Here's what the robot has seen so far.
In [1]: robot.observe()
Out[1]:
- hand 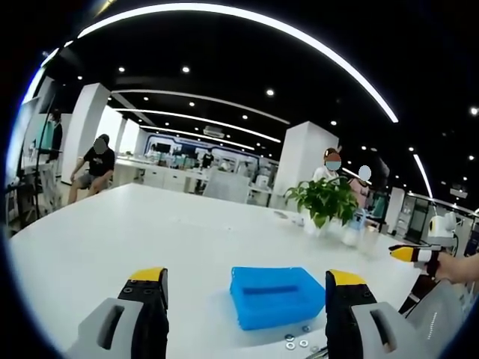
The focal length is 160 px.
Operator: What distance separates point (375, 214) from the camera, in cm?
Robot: 132.9
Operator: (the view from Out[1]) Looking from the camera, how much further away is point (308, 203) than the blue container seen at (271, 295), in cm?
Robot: 46.4
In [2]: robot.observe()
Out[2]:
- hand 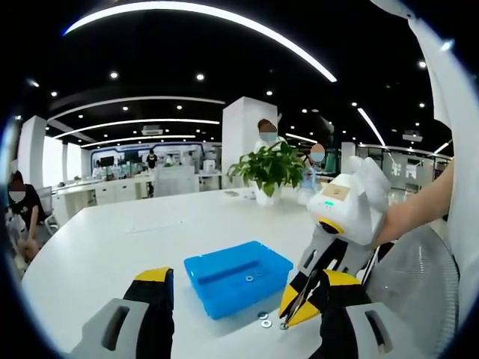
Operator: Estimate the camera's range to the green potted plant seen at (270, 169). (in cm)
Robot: 72.4
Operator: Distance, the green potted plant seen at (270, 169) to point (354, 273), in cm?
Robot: 63.3
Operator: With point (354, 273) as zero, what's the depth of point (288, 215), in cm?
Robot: 55.7
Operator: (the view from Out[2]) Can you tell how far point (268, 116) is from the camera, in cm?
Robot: 325.7
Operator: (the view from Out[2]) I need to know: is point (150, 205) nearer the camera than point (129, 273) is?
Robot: no
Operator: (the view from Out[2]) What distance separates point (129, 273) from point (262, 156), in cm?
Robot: 70.5
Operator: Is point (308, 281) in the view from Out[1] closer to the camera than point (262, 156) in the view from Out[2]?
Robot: yes
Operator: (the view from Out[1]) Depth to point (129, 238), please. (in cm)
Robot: 32.4
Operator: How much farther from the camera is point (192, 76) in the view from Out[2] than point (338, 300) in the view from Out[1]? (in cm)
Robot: 212.1
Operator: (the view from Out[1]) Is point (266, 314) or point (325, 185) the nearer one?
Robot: point (266, 314)
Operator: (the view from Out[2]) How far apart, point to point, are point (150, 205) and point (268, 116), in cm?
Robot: 323.2
